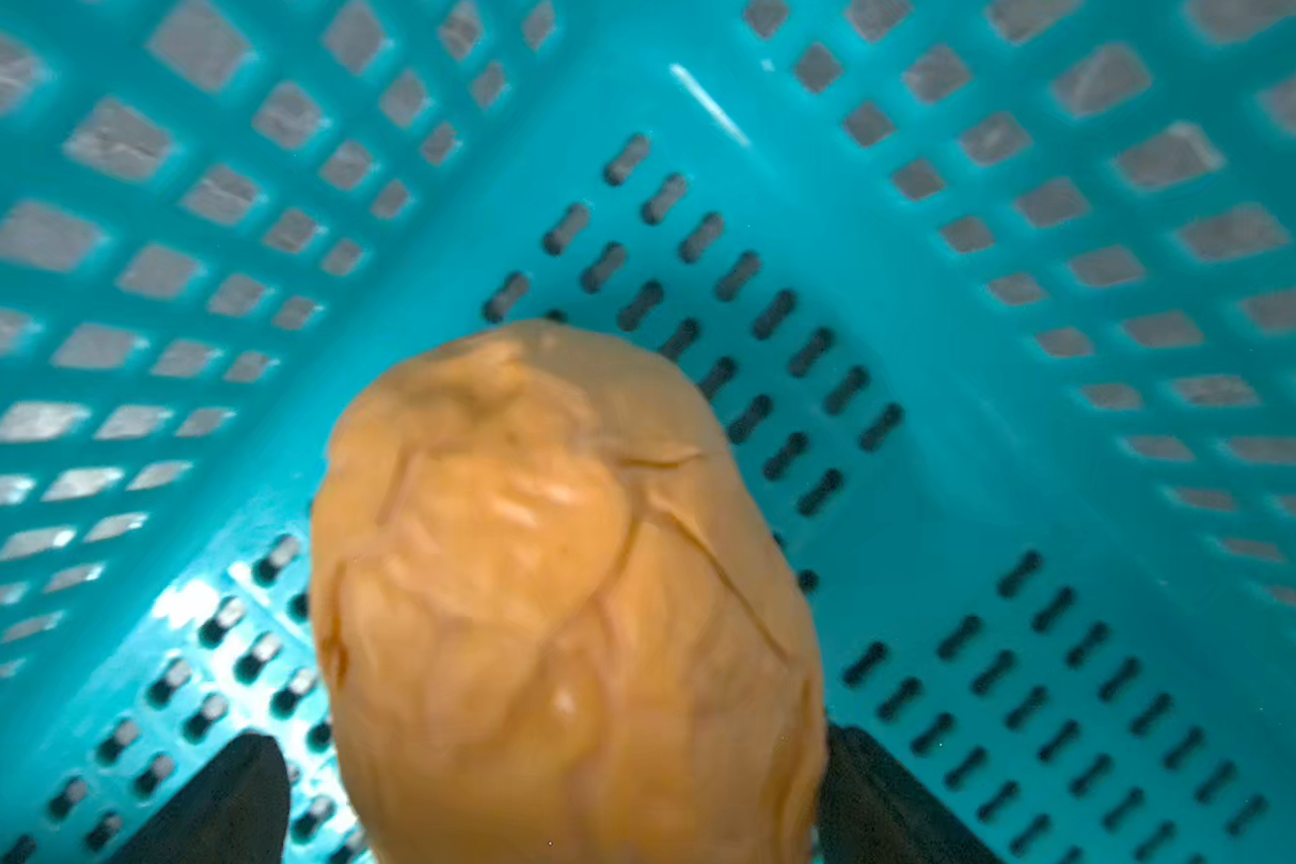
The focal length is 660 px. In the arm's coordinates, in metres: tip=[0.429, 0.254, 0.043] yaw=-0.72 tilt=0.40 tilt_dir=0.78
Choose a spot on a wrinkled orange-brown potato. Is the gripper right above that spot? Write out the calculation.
Wrinkled orange-brown potato: at (570, 645)
Spot straight below the gripper: (554, 762)
Error right in the image ≈ 0.001 m
Error up in the image ≈ 0.026 m
Image right, in the arm's axes = (cos(yaw), sin(yaw)) = (cos(-0.72), sin(-0.72)) = (0.752, -0.659)
Image up, in the arm's axes = (-sin(yaw), cos(yaw)) = (0.659, 0.752)
Move = error right × image right + error up × image up = 0.001 × (0.752, -0.659) + 0.026 × (0.659, 0.752) = (0.018, 0.019) m
Target = tip + move = (0.429, 0.254) + (0.018, 0.019) = (0.447, 0.273) m
Distance to move = √(0.018² + 0.019²) = 0.026 m
Lined up (within 0.02 m)? 0.026 ≥ 0.02, so no
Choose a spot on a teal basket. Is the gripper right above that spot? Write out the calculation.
Teal basket: at (1144, 208)
Spot straight below the gripper: (554, 762)
Error right in the image ≈ 0.075 m
Error up in the image ≈ 0.074 m
Image right, in the arm's axes = (cos(yaw), sin(yaw)) = (cos(-0.72), sin(-0.72)) = (0.752, -0.659)
Image up, in the arm's axes = (-sin(yaw), cos(yaw)) = (0.659, 0.752)
Move = error right × image right + error up × image up = 0.075 × (0.752, -0.659) + 0.074 × (0.659, 0.752) = (0.105, 0.006) m
Target = tip + move = (0.429, 0.254) + (0.105, 0.006) = (0.534, 0.260) m
Distance to move = √(0.105² + 0.006²) = 0.105 m
Lined up (within 0.02 m)? 0.105 ≥ 0.02, so no
